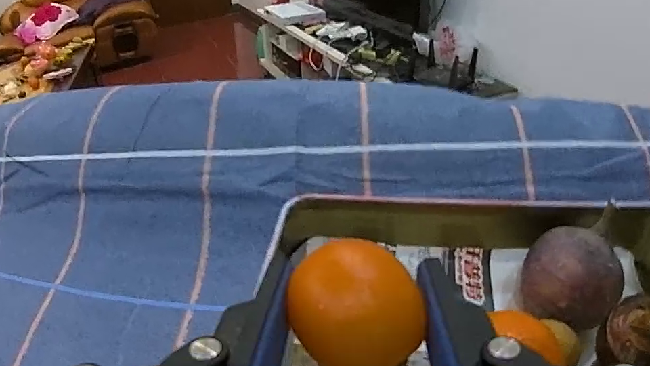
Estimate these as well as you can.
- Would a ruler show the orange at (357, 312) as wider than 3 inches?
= Nope.
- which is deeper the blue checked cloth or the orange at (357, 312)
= blue checked cloth
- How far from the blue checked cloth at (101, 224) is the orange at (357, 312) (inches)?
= 7.8
